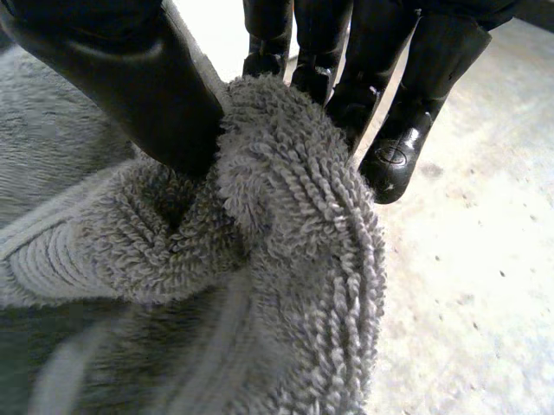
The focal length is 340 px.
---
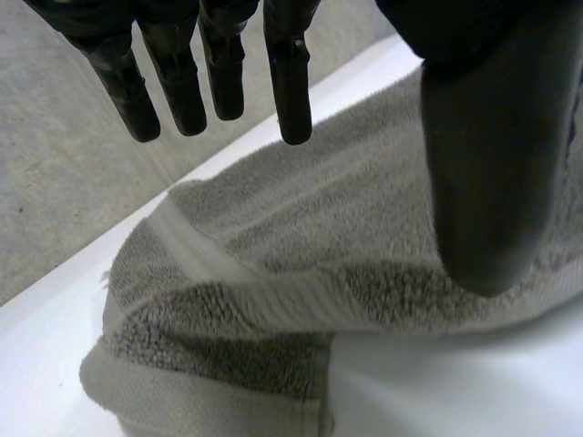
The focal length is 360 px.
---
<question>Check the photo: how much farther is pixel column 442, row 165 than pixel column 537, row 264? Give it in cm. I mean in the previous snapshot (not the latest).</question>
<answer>14.6 cm.</answer>
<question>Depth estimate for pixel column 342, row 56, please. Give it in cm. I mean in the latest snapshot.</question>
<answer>86.2 cm.</answer>
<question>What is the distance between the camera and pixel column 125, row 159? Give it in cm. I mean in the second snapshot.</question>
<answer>61.0 cm.</answer>
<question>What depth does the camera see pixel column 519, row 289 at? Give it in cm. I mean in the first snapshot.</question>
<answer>60.3 cm.</answer>
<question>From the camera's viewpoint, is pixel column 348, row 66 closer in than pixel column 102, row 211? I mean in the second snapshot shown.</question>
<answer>No.</answer>
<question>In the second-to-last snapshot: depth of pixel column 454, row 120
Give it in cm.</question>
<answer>87.0 cm.</answer>
